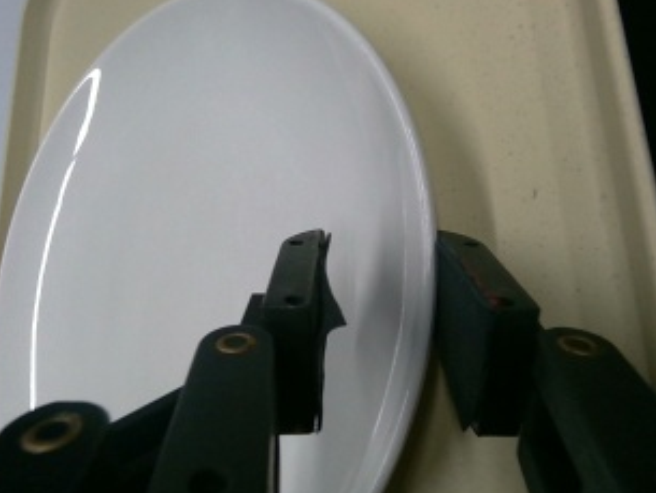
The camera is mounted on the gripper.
Q: Estimate depth: pixel (x=401, y=244).
A: 4.6 in.
Q: Quick one: depth of pixel (x=173, y=339)?
A: 7.4 in.
Q: distance camera the plate seen at (x=198, y=205)
A: 7.7 in.
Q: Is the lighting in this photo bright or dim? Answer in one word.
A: Dim
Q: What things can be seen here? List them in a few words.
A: White plate, beige tray, black gripper fingers
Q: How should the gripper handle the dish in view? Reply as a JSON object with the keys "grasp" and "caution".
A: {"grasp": "pinch the rim with one finger on each side", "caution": "hold it firmly and move slowly, as the glossy surface may slip"}
